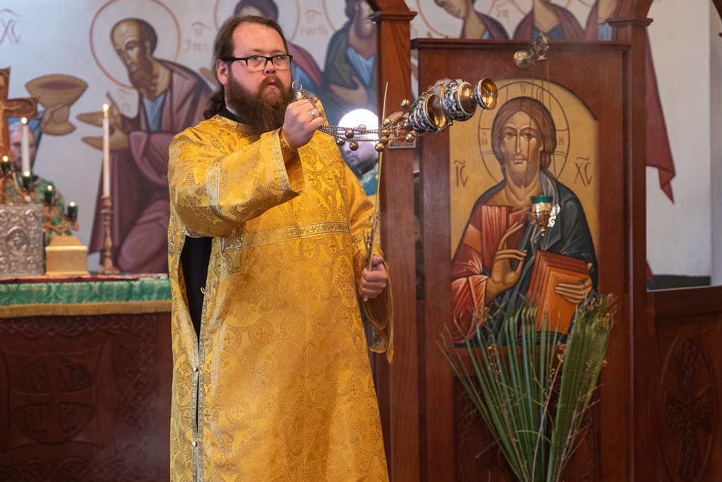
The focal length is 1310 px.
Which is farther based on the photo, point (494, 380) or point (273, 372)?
point (494, 380)

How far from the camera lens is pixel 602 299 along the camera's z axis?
520 cm

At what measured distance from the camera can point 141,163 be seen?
9058mm

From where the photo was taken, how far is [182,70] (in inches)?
362

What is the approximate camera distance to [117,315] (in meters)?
6.30

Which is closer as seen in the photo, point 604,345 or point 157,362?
point 604,345

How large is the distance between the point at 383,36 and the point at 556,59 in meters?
0.73

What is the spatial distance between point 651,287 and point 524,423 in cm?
418

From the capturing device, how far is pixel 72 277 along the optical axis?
626cm

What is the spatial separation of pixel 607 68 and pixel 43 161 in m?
4.71

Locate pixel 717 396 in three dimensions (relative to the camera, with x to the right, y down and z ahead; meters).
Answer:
(1.55, 0.68, 5.78)

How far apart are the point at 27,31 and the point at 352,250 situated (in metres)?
5.71

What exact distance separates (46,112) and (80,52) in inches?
19.0

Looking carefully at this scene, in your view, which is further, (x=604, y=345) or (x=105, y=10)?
(x=105, y=10)

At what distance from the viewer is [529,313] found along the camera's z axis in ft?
16.9

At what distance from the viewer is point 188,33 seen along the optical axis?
925 cm

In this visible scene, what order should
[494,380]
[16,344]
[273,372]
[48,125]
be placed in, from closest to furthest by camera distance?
1. [273,372]
2. [494,380]
3. [16,344]
4. [48,125]

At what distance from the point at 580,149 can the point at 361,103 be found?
4.53 metres

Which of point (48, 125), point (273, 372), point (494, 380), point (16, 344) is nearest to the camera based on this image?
point (273, 372)

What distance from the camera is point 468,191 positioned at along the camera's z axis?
5146 mm

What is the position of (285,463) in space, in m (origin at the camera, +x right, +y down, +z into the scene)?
(-0.21, 0.61, 3.56)

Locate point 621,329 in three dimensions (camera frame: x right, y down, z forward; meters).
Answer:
(1.05, 0.36, 5.33)

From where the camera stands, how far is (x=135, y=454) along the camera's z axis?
629 cm
